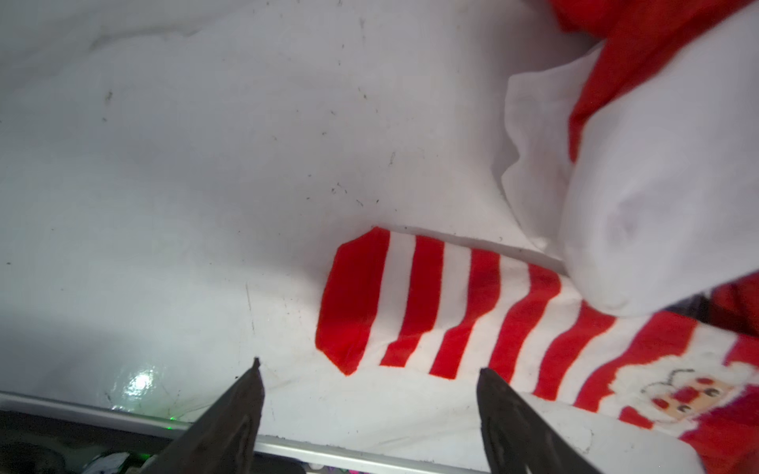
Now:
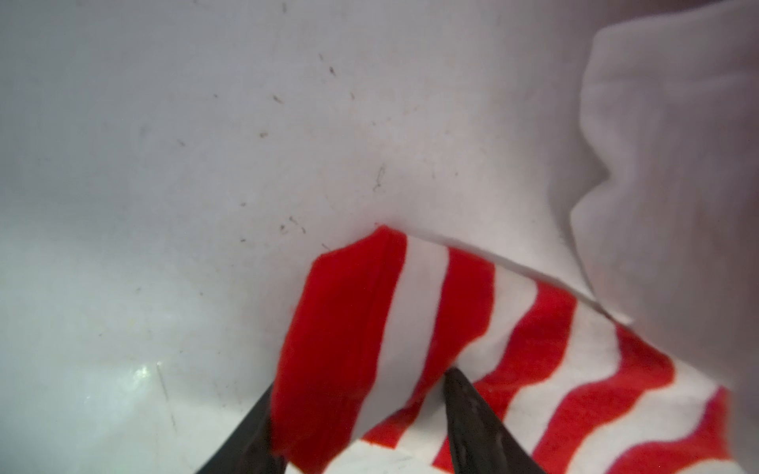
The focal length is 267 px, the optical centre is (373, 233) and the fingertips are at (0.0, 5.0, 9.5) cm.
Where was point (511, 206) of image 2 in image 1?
[470, 176]
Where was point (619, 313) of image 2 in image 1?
[536, 238]
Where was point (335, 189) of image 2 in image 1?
[365, 165]
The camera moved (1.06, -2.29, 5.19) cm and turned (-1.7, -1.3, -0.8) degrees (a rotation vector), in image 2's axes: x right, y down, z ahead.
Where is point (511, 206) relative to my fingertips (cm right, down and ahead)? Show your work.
Same point in image 1: (470, 176)
Lens distortion: small, but non-square pixels can throw off triangulation
Depth ~ 7.9 cm
Right of the camera = (x - centre x) * depth / focal length = (511 - 373) * 7.9 / 267 = 4.1 cm
Down from the camera = (y - centre y) * depth / focal length = (206 - 233) * 7.9 / 267 = -0.8 cm
From the fingertips = (right, down, depth) - fingertips = (4.1, -0.8, 7.9) - (0.0, 5.0, 9.5) = (4.1, -5.8, -1.6) cm
Between the fingers? no
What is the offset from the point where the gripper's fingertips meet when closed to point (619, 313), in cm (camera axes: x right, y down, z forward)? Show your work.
Same point in image 1: (536, 238)
Lens distortion: small
With the camera's turn undone = (536, 238) rotated by (1.7, 1.3, 0.8) degrees = (544, 232)
Shift in y = 232 - 313 = -81 px
Pixels from centre = 232 - 233 = -1 px
Depth = (focal length * move down - pixels from centre * move ahead) / shift = (267 * (-2.29) - (-1) * 5.19) / (-81) = (-611.43 - (-5.19)) / (-81) = -606.24 / (-81) = 7.5 cm
Right of the camera = (x - centre x) * depth / focal length = (619 - 373) * 7.5 / 267 = 6.9 cm
Down from the camera = (y - centre y) * depth / focal length = (313 - 233) * 7.5 / 267 = 2.2 cm
From the fingertips = (right, down, depth) - fingertips = (6.9, 2.2, 7.5) - (0.0, 5.0, 9.5) = (6.9, -2.8, -2.0) cm
Between the fingers? no
